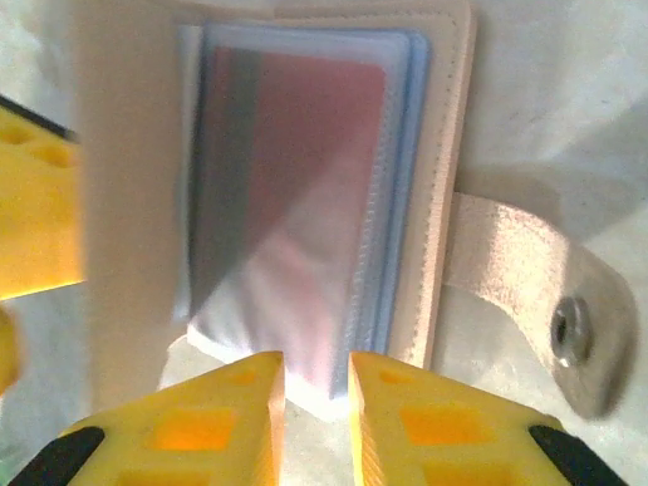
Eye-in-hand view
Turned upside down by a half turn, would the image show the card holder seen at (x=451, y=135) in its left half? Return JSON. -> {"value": "yes"}
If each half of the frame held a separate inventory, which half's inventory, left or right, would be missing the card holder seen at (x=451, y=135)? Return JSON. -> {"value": "left"}
